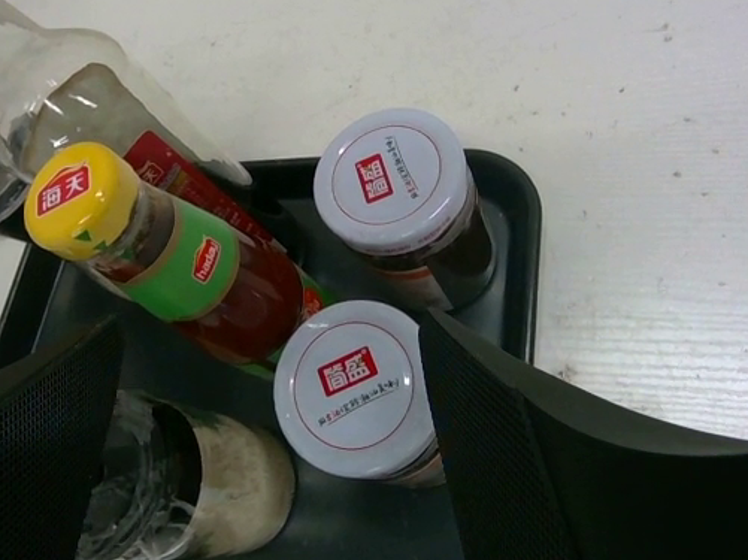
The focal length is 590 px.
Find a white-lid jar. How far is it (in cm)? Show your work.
Location: (348, 393)
Edges: (336, 304), (365, 478)
Apparent size = √((365 - 336)² + (478 - 304)²) = 176 px
Real size ≈ 6.1 cm
Distance = focal length × real size / apparent size = 590 × 6.1 / 176 = 20.4 cm
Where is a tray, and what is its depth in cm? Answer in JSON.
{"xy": [511, 274], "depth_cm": 28.7}
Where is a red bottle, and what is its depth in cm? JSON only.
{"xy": [211, 274], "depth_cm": 19.6}
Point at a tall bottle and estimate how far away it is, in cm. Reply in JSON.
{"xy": [33, 79], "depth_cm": 19.3}
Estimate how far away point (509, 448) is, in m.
0.09
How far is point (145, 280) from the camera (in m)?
0.18
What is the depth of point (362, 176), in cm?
23.7
